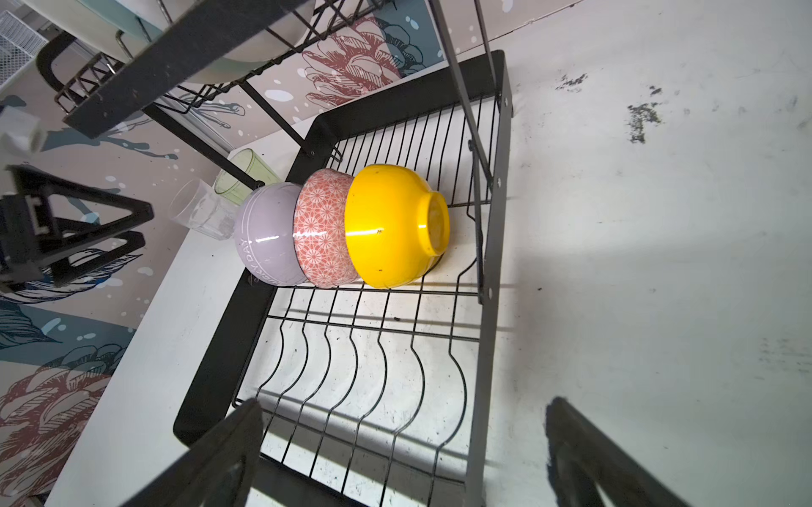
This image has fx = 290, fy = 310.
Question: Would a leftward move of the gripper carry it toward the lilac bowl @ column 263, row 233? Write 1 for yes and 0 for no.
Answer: 1

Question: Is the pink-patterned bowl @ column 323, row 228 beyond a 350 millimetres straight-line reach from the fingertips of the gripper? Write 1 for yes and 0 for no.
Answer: 0

